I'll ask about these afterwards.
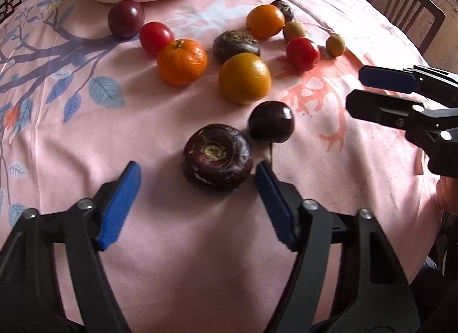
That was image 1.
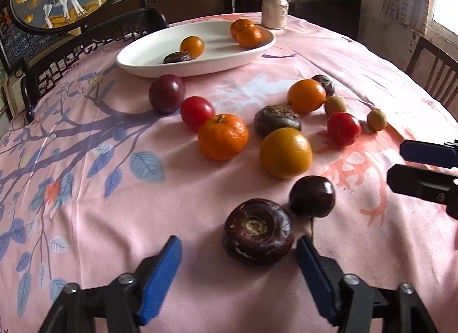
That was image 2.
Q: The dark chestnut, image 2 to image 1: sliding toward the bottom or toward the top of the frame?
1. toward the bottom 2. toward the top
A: 2. toward the top
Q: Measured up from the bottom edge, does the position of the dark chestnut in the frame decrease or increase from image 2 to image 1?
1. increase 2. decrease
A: 1. increase
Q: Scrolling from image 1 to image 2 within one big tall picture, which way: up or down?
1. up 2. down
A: 1. up
